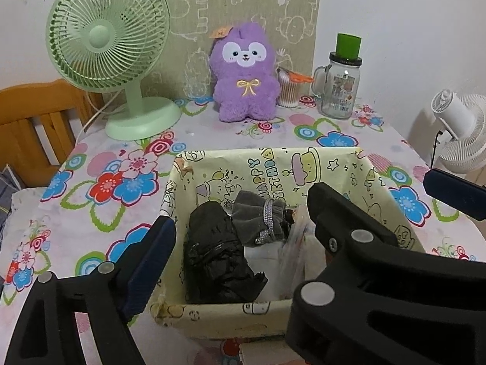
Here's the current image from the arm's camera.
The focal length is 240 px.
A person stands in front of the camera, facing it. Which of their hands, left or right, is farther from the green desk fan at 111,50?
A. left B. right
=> A.
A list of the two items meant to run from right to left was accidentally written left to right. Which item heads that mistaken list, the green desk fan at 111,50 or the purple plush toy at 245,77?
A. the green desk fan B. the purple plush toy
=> A.
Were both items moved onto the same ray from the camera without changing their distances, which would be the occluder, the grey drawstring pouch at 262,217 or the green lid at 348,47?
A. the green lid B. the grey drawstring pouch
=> B.
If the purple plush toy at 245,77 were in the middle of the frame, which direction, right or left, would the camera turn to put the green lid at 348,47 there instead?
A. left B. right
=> B.
